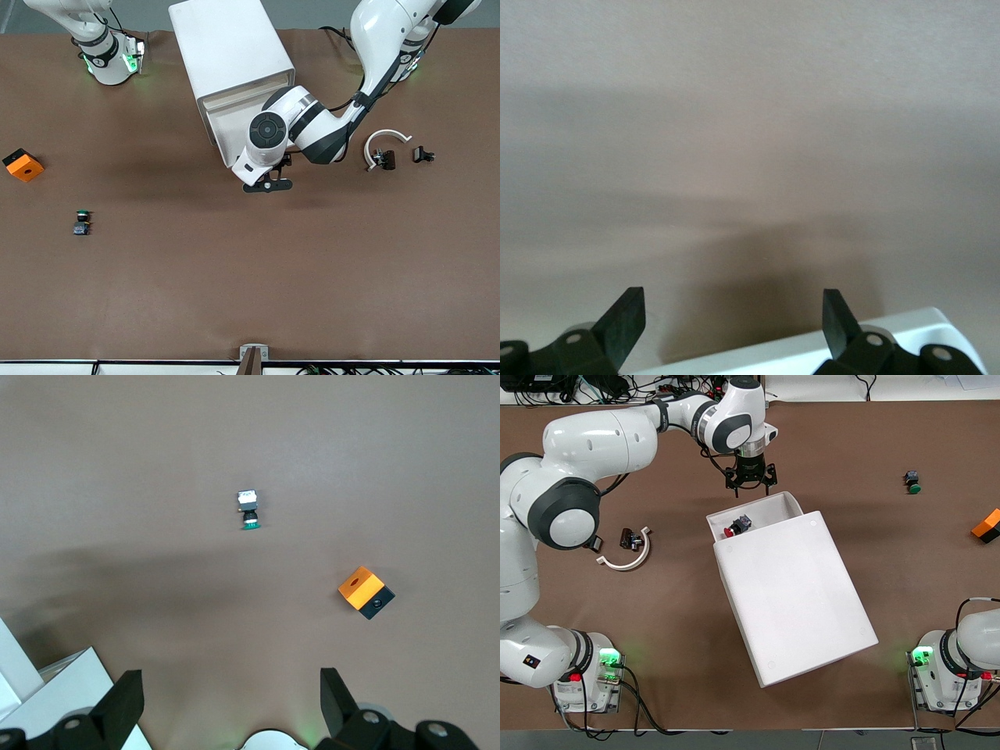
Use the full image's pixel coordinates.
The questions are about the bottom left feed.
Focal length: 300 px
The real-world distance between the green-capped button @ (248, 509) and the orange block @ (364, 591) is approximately 0.280 meters.
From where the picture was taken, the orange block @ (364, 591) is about 0.586 meters away.
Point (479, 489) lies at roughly 0.609 meters from the camera.
